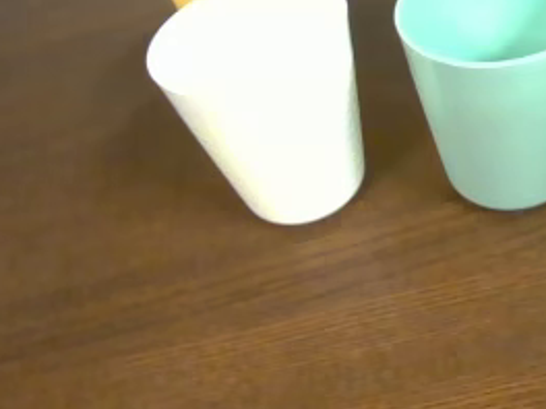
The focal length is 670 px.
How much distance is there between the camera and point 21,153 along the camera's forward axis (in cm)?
41.4

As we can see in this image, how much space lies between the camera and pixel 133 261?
1.056 ft

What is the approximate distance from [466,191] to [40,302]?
19.7 cm

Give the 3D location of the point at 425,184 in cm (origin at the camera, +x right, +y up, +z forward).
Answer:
(6.8, 0.9, 29.6)

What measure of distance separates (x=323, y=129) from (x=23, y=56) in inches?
12.03

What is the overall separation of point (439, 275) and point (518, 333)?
0.041 metres

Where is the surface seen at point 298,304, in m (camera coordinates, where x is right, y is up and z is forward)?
(0.011, -0.041, 0.273)

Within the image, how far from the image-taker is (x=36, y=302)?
1.063ft

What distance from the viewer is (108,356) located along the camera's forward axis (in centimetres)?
28.8

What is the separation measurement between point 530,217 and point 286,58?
4.84 inches

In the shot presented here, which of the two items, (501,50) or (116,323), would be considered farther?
(116,323)

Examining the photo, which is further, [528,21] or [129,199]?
[129,199]

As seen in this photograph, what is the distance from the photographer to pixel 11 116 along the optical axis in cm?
44.4

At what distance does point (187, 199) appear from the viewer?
0.340 m

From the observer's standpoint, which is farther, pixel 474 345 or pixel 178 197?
pixel 178 197

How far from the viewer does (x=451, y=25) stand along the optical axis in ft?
0.872

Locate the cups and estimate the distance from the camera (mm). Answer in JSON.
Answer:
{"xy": [505, 71], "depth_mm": 206}

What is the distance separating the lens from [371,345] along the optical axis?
0.249m
